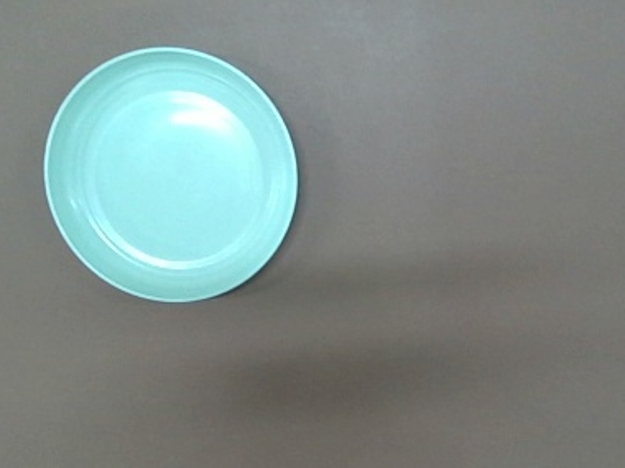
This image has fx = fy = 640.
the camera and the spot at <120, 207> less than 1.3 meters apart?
Yes.
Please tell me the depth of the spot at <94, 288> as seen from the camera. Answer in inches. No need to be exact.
21 inches.
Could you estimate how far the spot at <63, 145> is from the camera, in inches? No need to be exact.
20 inches.
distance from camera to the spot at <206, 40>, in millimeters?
511 millimeters.
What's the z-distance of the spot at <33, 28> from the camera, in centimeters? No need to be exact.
51 centimeters.
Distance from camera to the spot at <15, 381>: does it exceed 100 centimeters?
No.
